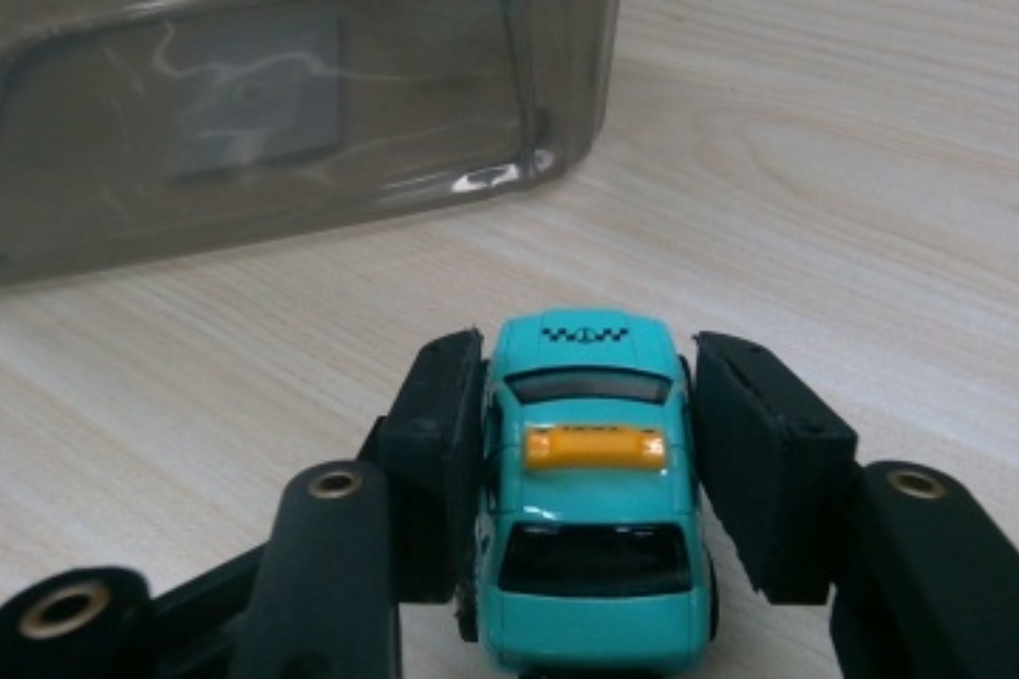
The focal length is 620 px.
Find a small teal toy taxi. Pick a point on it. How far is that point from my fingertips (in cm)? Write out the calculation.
Where the fingertips would meet: at (585, 374), depth ~ 11.2 cm
Small teal toy taxi: at (590, 479), depth ~ 8.0 cm
Forward = object depth - fingertip depth = 8.0 - 11.2 = -3.2 cm
Right of the fingertips ~ -0.2 cm
Down from the fingertips ~ 1.2 cm
Straight-line distance = sqrt(forward**2 + right**2 + down**2) = sqrt((-3.2)**2 + (-0.2)**2 + 1.2**2) = 3.4 cm
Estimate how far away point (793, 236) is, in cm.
15.1
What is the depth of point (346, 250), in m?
0.159
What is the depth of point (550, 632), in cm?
7.6
